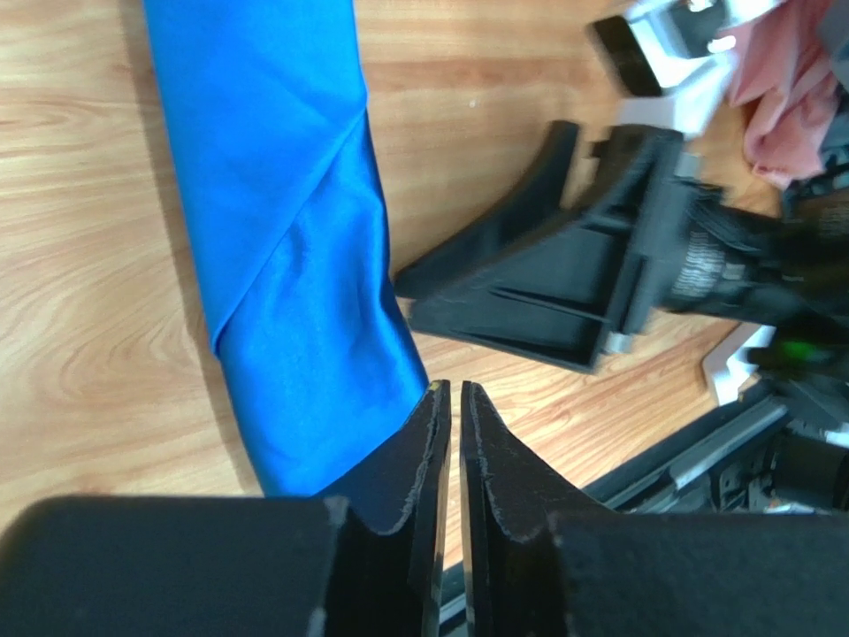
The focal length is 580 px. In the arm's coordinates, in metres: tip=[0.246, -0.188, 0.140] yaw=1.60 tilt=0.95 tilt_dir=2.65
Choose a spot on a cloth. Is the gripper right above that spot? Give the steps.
Cloth: at (283, 239)
Going straight down, the gripper lands at: (300, 347)
Error right in the image: about -0.007 m
Error up in the image: about 0.044 m
Image right, in the arm's axes = (cos(yaw), sin(yaw)) = (cos(1.60), sin(1.60)) = (-0.029, 1.000)
Image up, in the arm's axes = (-sin(yaw), cos(yaw)) = (-1.000, -0.029)
Move = error right * image right + error up * image up = -0.007 * (-0.029, 1.000) + 0.044 * (-1.000, -0.029) = (-0.044, -0.008) m
New position = tip + move = (0.246, -0.188) + (-0.044, -0.008) = (0.202, -0.196) m
Distance to move = sqrt((-0.044)^2 + (-0.008)^2) = 0.045 m
Lined up (within 0.02 m)? 0.045 >= 0.02, so no
